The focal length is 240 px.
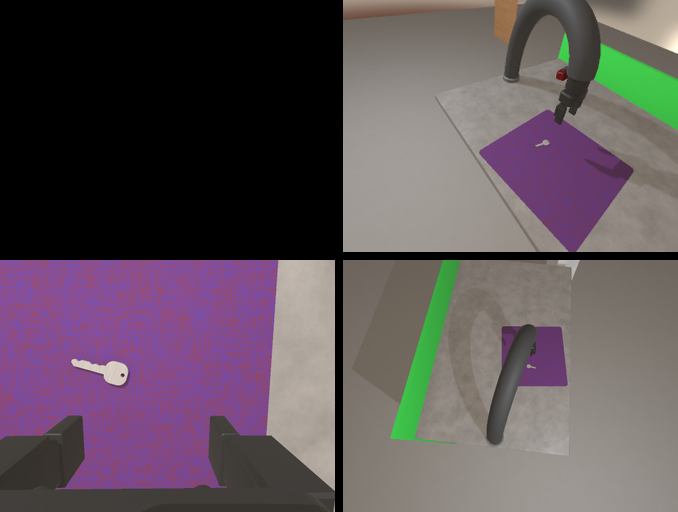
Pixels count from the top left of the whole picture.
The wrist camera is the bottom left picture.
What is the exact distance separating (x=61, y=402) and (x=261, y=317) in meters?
0.22

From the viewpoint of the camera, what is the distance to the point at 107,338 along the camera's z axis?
0.762 ft

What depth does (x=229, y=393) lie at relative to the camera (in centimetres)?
24.7

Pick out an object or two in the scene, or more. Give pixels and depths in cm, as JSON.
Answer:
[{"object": "key", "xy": [107, 370], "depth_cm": 23.5}]

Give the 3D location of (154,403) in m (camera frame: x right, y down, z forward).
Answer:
(-0.013, 0.018, 0.247)

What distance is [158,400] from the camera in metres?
0.25

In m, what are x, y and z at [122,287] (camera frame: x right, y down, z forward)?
(-0.042, -0.092, 0.223)

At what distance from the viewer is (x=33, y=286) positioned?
22.1 centimetres

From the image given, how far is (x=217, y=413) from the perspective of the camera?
0.25 m

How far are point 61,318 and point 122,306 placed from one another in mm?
59

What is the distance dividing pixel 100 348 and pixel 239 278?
0.15 metres

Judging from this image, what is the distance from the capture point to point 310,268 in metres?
0.22

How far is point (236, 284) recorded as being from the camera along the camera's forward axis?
0.738 feet

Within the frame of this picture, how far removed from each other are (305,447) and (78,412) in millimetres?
250

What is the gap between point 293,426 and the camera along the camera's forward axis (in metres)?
0.26
